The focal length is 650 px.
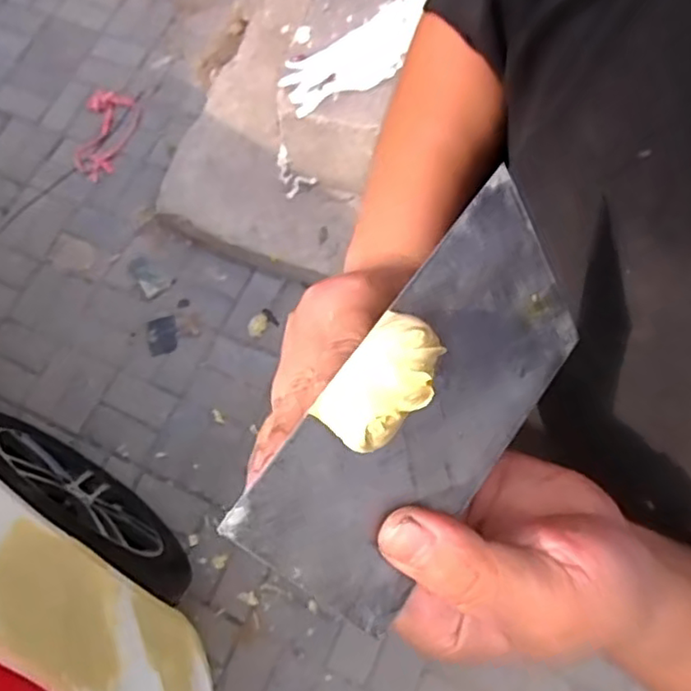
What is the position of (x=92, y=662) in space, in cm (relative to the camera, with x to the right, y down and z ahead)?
(-30.7, 38.5, 79.1)

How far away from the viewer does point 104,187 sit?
1.853m

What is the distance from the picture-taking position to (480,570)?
19.9 cm

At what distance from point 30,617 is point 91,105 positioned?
161.5cm

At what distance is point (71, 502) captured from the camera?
122.3 cm

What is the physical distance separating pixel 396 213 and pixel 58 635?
2.229ft

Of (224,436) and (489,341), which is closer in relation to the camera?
(489,341)

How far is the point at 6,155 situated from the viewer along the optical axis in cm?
192.0

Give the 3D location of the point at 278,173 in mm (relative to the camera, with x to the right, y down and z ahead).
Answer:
(-173, -446, 1687)

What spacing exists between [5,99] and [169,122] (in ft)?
1.724

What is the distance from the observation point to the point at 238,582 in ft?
4.778

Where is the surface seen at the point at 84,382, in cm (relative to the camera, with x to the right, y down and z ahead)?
(-66.4, 9.3, 165.6)

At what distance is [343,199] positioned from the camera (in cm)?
164.2

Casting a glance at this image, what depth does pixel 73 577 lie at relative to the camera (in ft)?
2.893

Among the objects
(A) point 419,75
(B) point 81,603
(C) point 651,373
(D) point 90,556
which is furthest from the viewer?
(D) point 90,556

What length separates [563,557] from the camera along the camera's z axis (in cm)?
21.3

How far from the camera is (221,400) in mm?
1607

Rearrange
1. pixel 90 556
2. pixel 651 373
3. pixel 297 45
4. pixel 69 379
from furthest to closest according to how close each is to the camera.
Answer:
pixel 69 379, pixel 297 45, pixel 90 556, pixel 651 373

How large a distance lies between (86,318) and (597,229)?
1.648m

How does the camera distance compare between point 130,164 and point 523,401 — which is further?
point 130,164

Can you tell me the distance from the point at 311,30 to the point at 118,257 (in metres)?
0.783

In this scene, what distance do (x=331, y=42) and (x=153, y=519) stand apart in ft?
3.706
